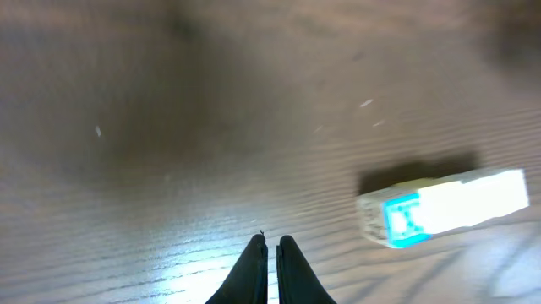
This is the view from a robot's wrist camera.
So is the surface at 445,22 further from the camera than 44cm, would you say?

no

